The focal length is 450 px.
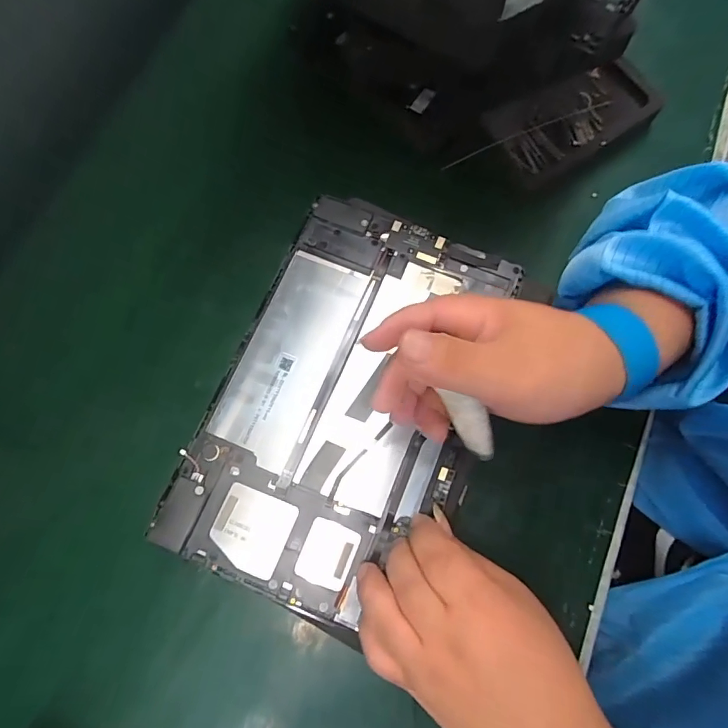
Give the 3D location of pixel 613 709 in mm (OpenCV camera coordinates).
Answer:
(165, 230, 291)

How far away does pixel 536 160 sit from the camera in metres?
0.369

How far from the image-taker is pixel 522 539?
300mm

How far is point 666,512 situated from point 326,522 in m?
0.214

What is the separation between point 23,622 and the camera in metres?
0.306

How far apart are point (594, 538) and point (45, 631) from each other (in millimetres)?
374

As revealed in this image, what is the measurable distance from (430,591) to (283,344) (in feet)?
0.537

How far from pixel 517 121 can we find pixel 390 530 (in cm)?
32.9

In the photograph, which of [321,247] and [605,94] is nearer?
[321,247]

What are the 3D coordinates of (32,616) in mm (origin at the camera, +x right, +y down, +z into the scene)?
(-224, 172, 308)

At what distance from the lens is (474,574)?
0.676 feet

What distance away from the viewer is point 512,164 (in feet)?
1.203

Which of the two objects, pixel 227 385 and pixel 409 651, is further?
pixel 227 385

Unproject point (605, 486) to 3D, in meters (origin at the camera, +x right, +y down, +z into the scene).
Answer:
(0.168, 0.086, 0.310)

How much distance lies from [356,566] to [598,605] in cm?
16.7

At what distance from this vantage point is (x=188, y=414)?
1.341ft

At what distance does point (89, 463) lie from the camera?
1.207ft

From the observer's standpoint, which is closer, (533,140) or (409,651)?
(409,651)

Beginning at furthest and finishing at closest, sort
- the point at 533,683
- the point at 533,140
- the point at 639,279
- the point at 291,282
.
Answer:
the point at 533,140
the point at 291,282
the point at 639,279
the point at 533,683

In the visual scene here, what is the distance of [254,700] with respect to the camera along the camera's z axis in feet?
0.926

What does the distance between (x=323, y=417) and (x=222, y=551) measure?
0.093 metres

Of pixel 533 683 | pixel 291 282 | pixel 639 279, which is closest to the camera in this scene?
pixel 533 683

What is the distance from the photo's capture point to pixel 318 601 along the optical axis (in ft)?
0.795
